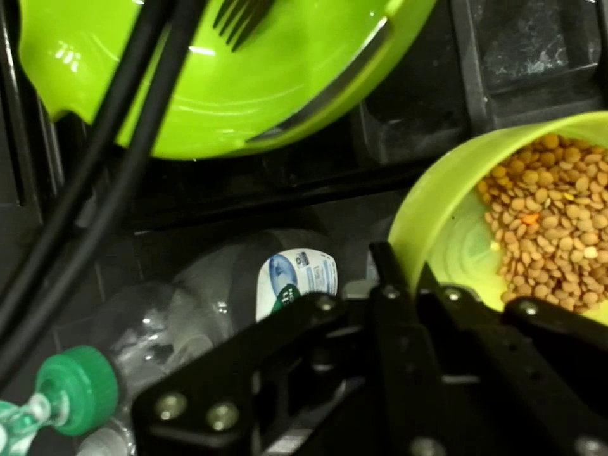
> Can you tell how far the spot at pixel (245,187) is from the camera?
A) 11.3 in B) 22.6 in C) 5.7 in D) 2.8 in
A
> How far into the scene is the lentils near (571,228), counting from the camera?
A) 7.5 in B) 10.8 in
A
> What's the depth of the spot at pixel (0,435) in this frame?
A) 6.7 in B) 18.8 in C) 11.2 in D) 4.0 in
A
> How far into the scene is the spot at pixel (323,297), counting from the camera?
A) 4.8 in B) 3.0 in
A
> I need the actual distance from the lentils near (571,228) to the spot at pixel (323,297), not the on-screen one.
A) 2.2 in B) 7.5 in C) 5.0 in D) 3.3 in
C
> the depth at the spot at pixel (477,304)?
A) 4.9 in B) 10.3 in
A
